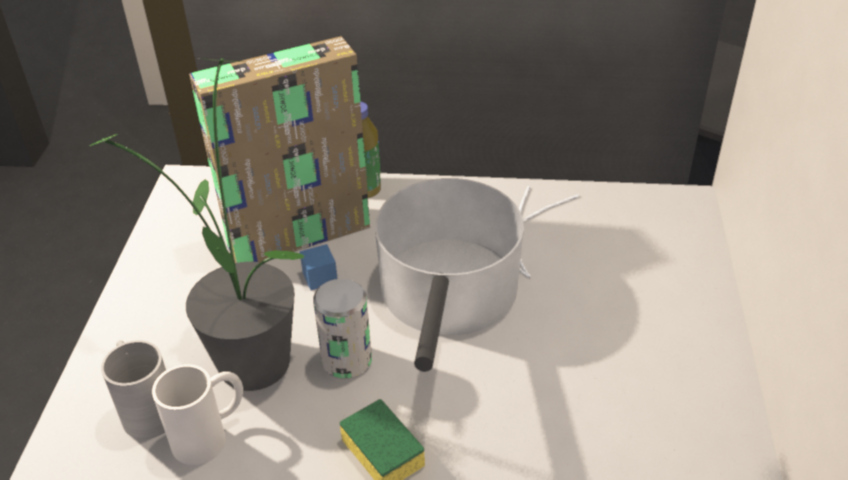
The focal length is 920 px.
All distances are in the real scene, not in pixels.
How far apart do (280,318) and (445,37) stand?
0.71 m

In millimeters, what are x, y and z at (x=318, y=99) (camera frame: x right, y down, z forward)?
(-140, -187, 1226)

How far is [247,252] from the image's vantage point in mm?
1333

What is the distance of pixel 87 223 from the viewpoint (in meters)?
2.74

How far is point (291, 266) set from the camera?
134.9 cm

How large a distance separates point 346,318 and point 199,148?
1771 mm

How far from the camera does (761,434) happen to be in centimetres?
111.0

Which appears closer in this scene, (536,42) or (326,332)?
(326,332)

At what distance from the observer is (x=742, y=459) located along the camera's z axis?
1084 mm

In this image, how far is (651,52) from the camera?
1.60 meters

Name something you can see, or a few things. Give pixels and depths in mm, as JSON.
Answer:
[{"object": "mug", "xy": [137, 394], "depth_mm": 1070}, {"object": "block", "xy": [318, 266], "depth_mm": 1287}]

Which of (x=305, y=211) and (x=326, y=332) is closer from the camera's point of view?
(x=326, y=332)

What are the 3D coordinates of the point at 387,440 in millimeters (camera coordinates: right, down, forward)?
(-42, 233, 1073)

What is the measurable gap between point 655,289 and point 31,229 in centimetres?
205.9

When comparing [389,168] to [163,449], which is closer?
[163,449]

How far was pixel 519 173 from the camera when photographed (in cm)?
180.3

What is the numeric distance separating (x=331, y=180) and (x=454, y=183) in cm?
17.6

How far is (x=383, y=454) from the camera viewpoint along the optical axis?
105.9cm
